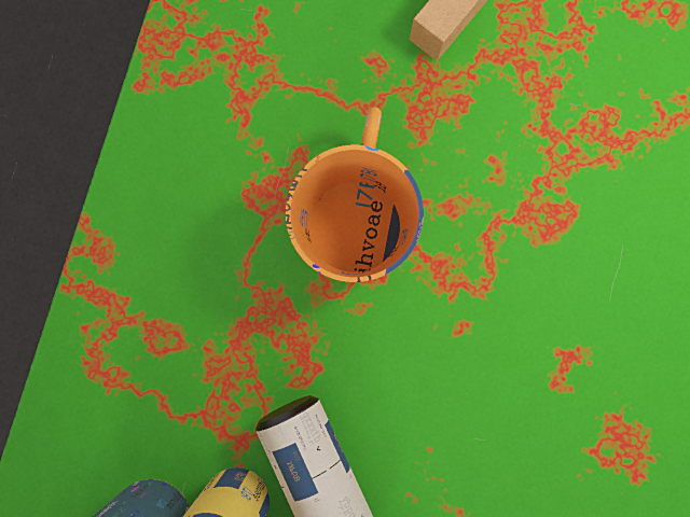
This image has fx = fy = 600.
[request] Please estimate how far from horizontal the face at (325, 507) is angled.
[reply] 3 degrees
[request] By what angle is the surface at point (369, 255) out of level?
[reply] 0 degrees
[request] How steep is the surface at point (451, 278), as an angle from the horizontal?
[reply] 0 degrees
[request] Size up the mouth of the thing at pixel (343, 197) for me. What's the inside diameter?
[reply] 87 millimeters
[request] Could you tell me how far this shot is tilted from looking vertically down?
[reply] 3 degrees
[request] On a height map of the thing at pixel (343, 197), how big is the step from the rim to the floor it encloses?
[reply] 84 millimeters
